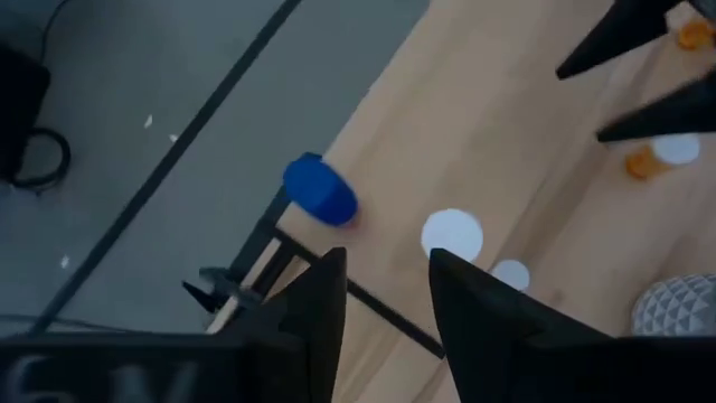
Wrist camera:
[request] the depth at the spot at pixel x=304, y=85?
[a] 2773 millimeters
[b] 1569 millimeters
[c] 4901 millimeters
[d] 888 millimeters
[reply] [b] 1569 millimeters
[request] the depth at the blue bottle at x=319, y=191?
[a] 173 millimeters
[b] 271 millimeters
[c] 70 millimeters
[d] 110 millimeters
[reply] [b] 271 millimeters
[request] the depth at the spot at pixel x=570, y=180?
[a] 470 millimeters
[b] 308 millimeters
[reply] [a] 470 millimeters
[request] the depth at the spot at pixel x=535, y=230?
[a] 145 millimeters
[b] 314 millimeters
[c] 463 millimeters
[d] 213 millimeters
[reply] [c] 463 millimeters
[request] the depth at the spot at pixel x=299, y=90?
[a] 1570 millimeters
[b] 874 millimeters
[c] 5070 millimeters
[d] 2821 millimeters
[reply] [a] 1570 millimeters
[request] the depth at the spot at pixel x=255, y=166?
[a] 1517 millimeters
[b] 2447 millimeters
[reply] [a] 1517 millimeters
